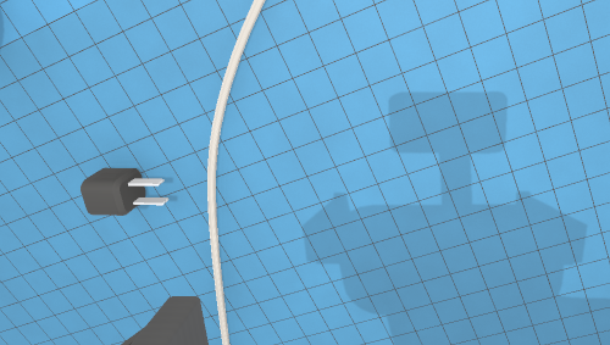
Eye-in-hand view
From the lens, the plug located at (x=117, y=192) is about 26.9 cm away.
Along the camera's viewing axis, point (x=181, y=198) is 29.1 cm out.
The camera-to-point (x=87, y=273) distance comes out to 34.0 cm.
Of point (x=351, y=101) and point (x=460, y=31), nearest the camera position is point (x=460, y=31).
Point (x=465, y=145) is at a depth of 22.6 cm.
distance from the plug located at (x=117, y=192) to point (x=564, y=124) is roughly 25.3 cm
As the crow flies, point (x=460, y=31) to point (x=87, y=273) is 29.9 cm.
